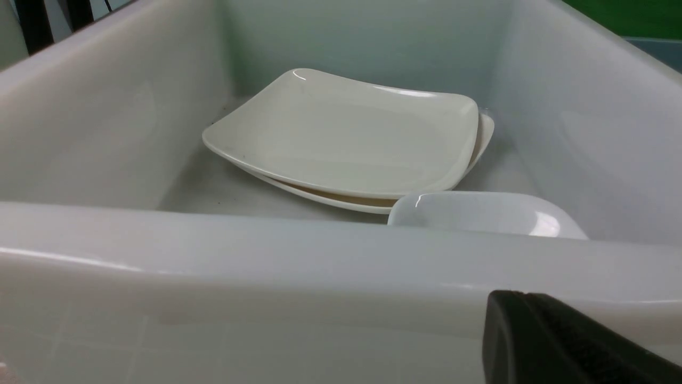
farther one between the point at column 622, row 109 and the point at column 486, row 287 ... point at column 622, row 109
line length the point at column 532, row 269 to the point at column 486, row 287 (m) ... 0.018
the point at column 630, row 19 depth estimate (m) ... 0.612
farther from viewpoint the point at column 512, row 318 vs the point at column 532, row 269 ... point at column 532, row 269
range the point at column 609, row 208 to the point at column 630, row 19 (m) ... 0.404
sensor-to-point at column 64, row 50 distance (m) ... 0.320
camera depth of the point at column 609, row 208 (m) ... 0.335
